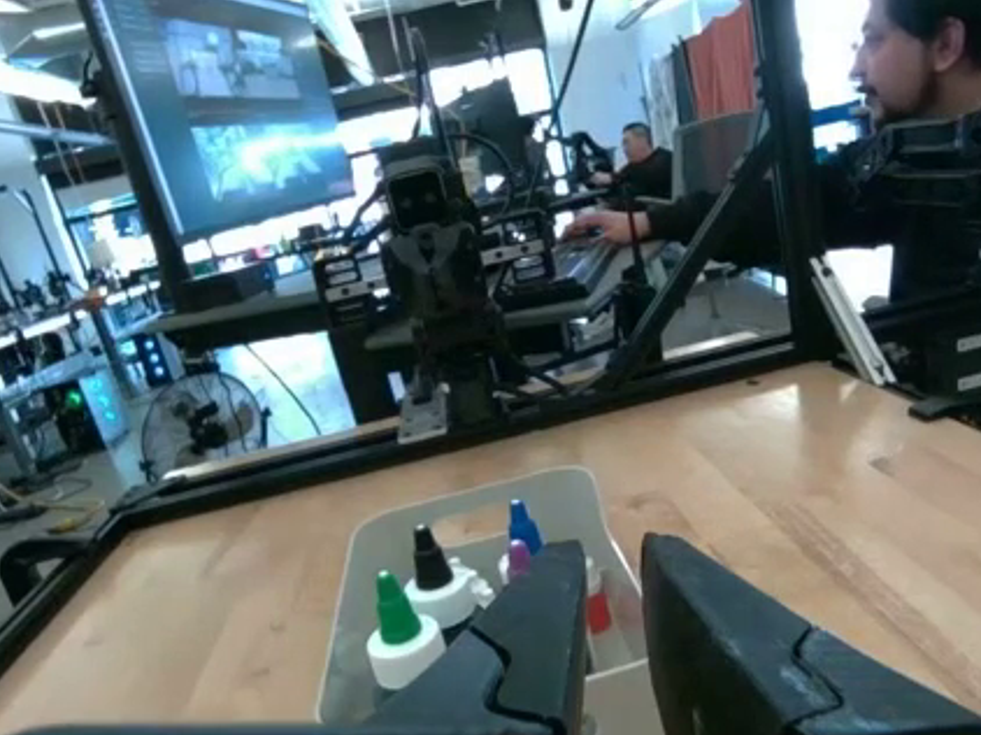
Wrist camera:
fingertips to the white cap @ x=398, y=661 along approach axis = 12.9 centimetres.
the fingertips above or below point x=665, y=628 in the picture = Above.
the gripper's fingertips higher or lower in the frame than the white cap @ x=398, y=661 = Higher.
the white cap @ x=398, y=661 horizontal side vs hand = Left.
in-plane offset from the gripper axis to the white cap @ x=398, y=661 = 6.0 centimetres to the left / 11.8 centimetres down.
